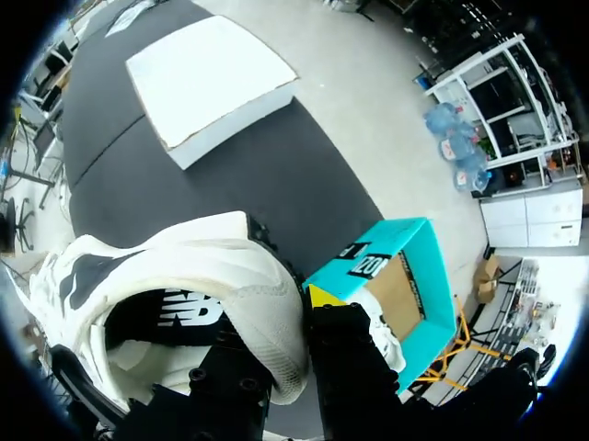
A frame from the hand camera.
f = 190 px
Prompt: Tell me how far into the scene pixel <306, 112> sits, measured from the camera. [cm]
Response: Pixel <306, 112> sits about 42.7 cm away.

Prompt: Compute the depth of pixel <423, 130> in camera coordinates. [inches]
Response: Maybe 61.9 in.

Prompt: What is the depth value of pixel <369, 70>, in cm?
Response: The depth is 146.8 cm.

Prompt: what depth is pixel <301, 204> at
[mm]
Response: 411 mm, roughly.

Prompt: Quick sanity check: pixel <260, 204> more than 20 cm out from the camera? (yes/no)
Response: yes

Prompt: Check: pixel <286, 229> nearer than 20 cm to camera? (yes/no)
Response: no

